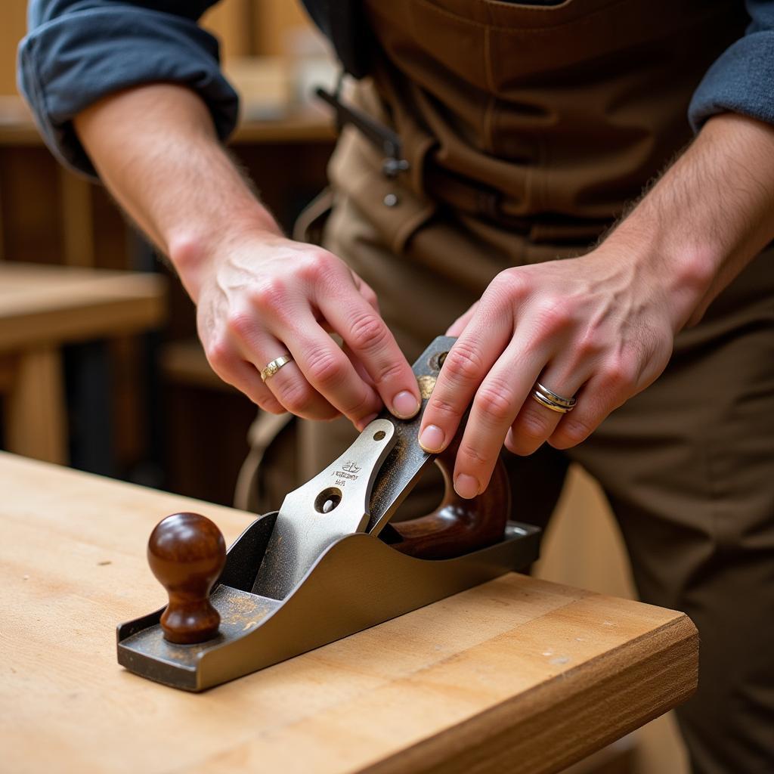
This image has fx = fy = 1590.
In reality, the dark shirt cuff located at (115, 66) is 115 mm wide.
